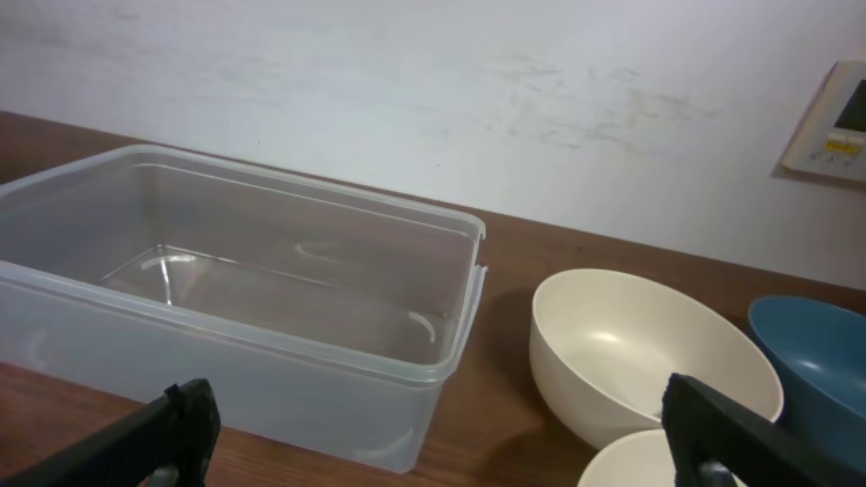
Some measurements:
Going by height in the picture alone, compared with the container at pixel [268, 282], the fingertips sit lower.
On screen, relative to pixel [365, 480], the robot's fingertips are higher.
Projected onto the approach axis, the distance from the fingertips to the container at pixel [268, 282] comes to 27.7 centimeters.
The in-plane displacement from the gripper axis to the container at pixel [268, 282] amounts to 14.9 centimeters to the left and 12.9 centimeters down.
